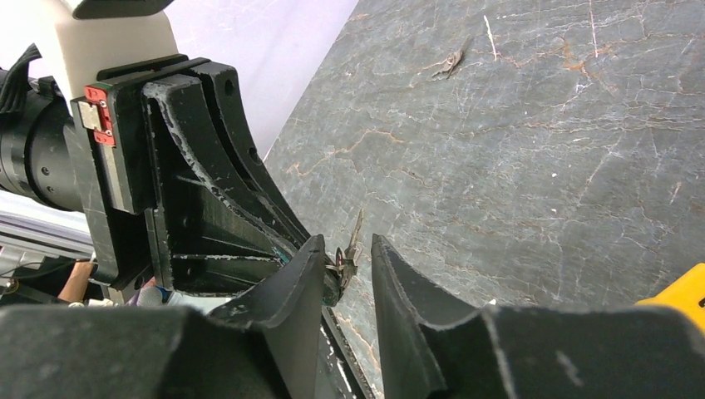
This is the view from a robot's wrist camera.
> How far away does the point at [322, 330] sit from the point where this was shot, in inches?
14 inches.
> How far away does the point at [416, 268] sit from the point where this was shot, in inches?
12 inches.
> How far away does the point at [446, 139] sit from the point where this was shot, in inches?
13 inches.
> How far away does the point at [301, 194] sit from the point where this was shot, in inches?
21 inches.
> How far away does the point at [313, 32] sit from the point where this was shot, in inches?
27 inches.
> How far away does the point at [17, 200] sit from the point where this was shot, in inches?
23 inches.
